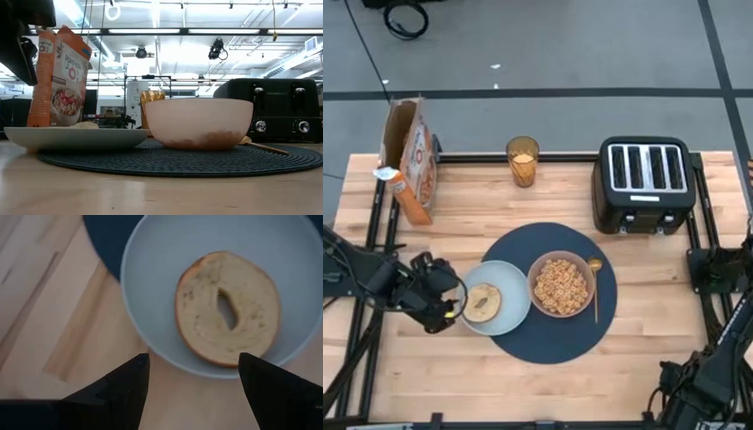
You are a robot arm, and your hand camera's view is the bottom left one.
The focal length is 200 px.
Please give the horizontal and the vertical move that line up the jaws with the toast at (228, 308). [centimeters] Answer in a sentence.

Move 3.7 centimetres right and 0.8 centimetres up to align with the toast at (228, 308).

Estimate the sideways and vertical offset of the plate at (159, 289) from the gripper's line of sight. [centimeters] Answer in a sentence.

Move 3.1 centimetres left and 2.2 centimetres up.

Quick check: fingertips to the plate at (159, 289), along the approach axis, how far? [centimeters] Tell me briefly.

11.7 centimetres.

how far do I still have to push forward to be even with the toast at (228, 308)
[centimeters] Tell me briefly.

Roughly 9.0 centimetres.

